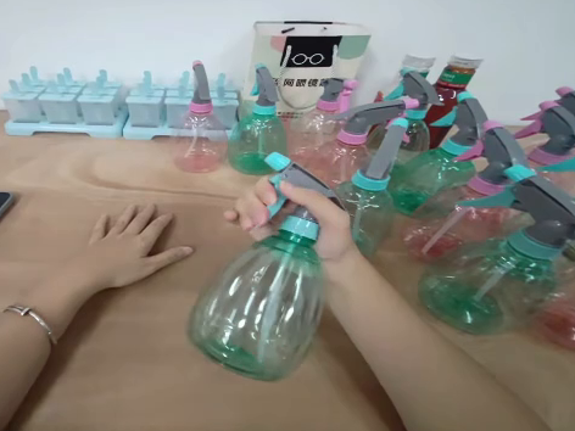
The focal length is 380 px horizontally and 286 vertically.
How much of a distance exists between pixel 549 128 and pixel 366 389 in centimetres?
39.3

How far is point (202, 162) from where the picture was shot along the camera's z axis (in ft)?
1.858

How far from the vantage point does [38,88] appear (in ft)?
1.740

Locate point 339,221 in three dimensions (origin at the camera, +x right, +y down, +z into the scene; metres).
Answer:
(0.035, 0.004, 0.299)

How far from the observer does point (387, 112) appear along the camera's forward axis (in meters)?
0.438

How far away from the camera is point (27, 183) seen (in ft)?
1.497

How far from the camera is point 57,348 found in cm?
31.6

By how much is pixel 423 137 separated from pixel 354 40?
0.209m

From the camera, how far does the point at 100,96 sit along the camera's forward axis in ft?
1.758

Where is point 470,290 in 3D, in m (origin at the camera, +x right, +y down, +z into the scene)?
(0.171, 0.092, 0.451)

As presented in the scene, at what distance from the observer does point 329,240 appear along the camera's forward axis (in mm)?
304

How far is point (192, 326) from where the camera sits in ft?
0.927

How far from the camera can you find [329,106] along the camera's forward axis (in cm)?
52.0

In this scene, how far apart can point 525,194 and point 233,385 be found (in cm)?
29.9

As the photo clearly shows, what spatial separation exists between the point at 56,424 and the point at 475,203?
1.324ft

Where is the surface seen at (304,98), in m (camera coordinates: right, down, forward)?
(0.027, -0.247, 0.594)

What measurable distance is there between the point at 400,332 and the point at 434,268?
181mm
